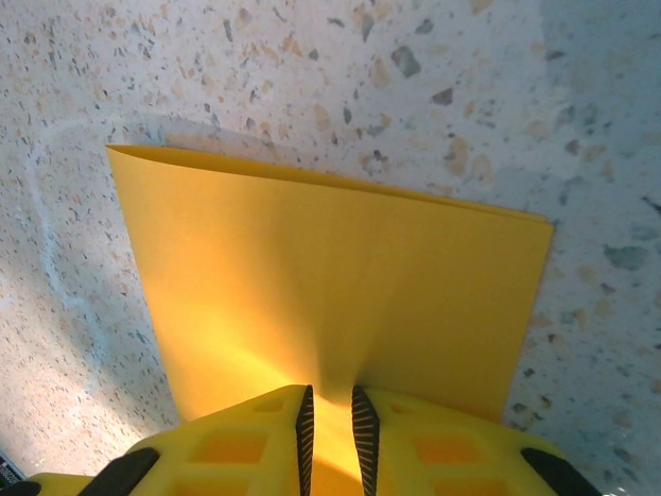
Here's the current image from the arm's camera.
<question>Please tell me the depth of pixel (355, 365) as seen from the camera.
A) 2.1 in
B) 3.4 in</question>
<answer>B) 3.4 in</answer>
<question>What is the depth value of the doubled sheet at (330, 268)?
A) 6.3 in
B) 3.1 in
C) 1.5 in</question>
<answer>B) 3.1 in</answer>
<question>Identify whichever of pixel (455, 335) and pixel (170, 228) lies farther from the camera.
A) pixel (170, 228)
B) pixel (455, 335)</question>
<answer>A) pixel (170, 228)</answer>
